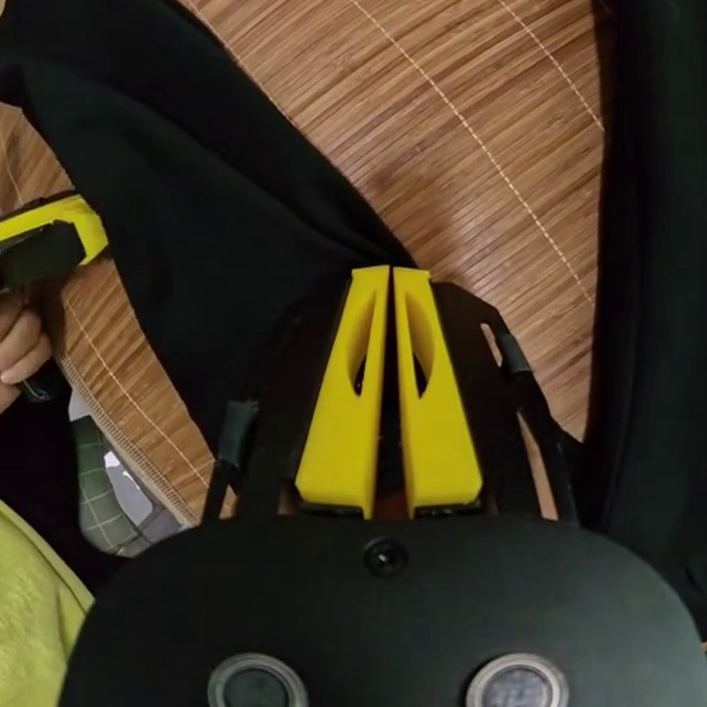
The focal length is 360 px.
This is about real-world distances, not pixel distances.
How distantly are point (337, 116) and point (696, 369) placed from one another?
249 millimetres

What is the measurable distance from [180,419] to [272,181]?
16.7 cm

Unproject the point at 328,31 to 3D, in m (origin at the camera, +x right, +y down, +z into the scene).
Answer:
(-0.019, -0.165, 0.136)

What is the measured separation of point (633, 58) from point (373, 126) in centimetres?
13.7

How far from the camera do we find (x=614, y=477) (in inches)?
6.71

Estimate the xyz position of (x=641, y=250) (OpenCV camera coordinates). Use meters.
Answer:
(0.136, -0.044, 0.128)

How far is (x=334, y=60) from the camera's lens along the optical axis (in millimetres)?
142

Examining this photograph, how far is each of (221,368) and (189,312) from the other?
3.8 cm

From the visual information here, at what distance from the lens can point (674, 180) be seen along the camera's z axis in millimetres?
107

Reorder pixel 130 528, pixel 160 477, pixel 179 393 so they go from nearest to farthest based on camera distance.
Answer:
pixel 179 393 < pixel 160 477 < pixel 130 528

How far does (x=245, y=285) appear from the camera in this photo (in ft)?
0.620

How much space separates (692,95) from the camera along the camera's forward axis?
84 millimetres

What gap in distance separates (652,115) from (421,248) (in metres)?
0.134

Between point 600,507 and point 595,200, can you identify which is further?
point 600,507

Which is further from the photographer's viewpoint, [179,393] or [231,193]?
[179,393]

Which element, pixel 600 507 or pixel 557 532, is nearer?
pixel 557 532

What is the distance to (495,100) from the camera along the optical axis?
0.135 m

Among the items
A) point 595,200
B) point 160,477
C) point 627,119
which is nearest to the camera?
point 627,119

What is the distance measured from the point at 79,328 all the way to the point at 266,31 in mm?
237

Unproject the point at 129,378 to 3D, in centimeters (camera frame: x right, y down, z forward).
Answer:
(-15.8, 2.3, 22.9)

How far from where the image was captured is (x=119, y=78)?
0.153 m

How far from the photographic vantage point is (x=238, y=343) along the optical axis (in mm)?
202

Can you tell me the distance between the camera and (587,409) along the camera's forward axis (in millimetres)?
185
